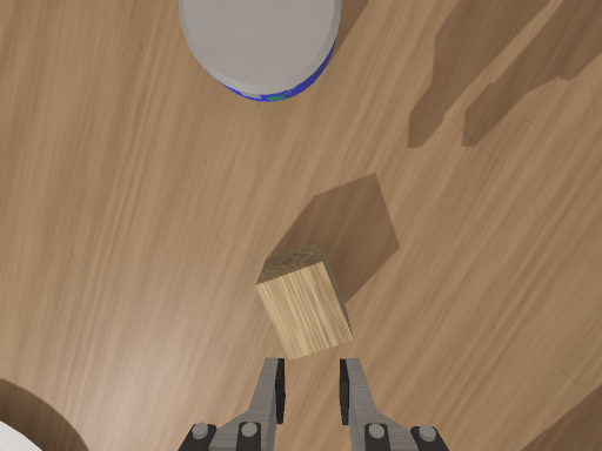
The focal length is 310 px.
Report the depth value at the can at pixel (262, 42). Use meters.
0.163 m
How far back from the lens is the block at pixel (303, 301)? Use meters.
0.185 m
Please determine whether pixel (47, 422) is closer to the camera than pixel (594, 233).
no
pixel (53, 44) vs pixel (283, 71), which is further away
pixel (53, 44)
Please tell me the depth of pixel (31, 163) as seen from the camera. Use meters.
0.216 m
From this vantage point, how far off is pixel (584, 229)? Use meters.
0.217 m
